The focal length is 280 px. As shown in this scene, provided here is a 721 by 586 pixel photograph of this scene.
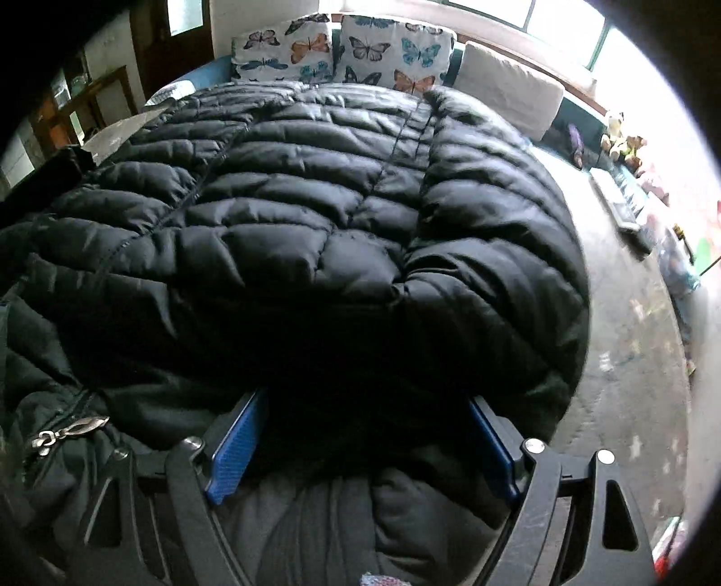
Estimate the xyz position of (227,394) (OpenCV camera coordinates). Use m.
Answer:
(-0.061, 0.038, 0.113)

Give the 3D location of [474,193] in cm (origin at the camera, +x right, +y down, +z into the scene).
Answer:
(5.5, -5.8, 12.0)

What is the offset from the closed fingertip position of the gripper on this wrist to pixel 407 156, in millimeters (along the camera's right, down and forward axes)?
(33, -152, 54)

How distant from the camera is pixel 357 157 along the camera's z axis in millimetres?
173

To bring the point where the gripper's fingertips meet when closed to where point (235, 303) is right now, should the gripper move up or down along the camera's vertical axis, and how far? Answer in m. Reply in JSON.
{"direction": "up", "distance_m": 0.040}

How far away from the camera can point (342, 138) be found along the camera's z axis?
0.600 ft

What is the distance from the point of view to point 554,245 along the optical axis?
106 mm

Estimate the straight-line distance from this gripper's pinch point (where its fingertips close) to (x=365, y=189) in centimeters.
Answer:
11.3

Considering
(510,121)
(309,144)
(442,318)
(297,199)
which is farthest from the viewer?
(510,121)

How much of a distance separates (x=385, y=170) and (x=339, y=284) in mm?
115

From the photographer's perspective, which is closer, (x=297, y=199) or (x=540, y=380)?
(x=540, y=380)

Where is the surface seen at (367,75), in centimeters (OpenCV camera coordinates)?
(3.1, -121.8, 105.7)

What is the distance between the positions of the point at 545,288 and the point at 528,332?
0.02 metres

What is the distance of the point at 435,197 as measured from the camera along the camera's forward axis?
0.13 m

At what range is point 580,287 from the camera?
4.24 inches

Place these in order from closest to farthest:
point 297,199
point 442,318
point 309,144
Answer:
1. point 442,318
2. point 297,199
3. point 309,144

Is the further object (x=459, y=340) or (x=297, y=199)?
(x=297, y=199)

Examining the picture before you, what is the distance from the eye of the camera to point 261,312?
0.10 m

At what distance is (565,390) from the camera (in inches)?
4.01

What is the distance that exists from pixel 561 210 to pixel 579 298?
0.207 feet

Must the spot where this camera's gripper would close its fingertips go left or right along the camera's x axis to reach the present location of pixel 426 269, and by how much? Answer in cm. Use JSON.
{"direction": "right", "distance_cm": 2.3}

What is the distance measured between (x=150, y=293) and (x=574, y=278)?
7.85 inches

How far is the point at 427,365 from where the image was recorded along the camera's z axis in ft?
0.33

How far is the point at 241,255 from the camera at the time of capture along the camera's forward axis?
0.334 ft

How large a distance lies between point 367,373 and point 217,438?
0.06 meters

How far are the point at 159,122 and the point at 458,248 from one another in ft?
1.19
